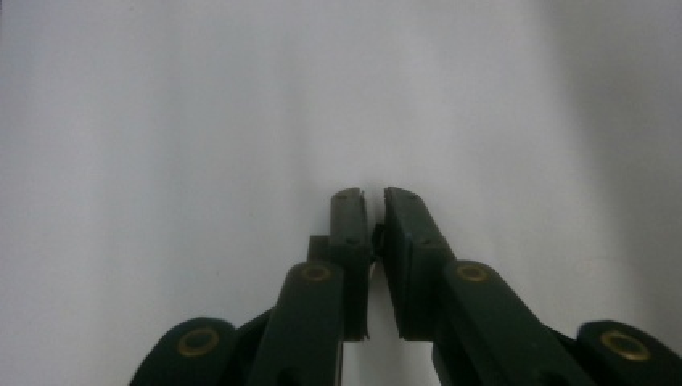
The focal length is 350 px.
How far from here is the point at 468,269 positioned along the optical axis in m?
0.068

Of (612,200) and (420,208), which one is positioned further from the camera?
(612,200)

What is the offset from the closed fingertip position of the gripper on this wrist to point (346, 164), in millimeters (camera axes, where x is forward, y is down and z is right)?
(5, -16, -7)

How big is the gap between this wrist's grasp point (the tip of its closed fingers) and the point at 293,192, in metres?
0.026

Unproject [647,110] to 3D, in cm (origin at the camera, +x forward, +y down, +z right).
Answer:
(11.8, -2.8, 10.4)

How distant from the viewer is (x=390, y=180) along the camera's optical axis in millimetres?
116

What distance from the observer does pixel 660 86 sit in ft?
0.391

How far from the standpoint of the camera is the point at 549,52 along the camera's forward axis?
0.123 meters

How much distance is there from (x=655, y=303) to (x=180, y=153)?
159mm

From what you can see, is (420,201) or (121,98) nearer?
(420,201)

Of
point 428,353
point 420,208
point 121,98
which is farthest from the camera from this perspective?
point 121,98

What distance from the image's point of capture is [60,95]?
0.126m

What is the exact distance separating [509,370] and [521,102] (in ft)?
0.330

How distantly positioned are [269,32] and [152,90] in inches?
1.86

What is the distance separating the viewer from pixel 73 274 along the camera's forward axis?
113 mm

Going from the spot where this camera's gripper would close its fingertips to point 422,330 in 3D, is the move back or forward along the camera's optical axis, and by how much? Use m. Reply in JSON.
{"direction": "back", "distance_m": 0.038}

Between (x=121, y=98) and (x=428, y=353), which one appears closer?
(x=428, y=353)

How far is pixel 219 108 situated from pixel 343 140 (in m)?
0.045

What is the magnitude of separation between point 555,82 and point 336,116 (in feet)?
0.252

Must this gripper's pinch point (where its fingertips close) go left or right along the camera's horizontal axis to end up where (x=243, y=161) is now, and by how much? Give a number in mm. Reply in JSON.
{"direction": "left", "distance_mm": 42}

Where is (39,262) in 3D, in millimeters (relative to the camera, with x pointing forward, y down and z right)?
(114, 23, -99)

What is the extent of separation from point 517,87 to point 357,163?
0.062m

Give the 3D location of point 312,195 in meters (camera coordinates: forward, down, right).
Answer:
(0.116, 0.001, -0.009)

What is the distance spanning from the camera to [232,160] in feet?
0.390

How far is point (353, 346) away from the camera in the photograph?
106 millimetres

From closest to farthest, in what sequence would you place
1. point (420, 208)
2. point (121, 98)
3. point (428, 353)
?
point (420, 208) < point (428, 353) < point (121, 98)

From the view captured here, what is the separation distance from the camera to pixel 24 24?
0.132m
